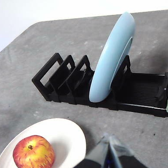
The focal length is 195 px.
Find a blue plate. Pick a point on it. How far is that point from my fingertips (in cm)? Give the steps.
Where the fingertips would meet: pixel (109, 141), depth ≈ 13.4 cm
Blue plate: pixel (112, 55), depth ≈ 33.0 cm
Ahead = object depth − fingertip depth = 33.0 − 13.4 = 19.6 cm
Right of the fingertips ≈ 0.6 cm
Down from the fingertips ≈ -10.6 cm
Straight-line distance = √(ahead² + right² + down²) = √(19.6² + 0.6² + (-10.6)²) = 22.3 cm
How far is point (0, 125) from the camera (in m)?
0.531
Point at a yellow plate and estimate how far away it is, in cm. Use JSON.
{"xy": [66, 139], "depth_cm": 42.6}
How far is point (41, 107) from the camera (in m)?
0.538
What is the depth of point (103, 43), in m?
0.678
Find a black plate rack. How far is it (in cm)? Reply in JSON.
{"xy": [140, 93], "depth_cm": 46.5}
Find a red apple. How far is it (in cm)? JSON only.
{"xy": [34, 155], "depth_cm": 34.6}
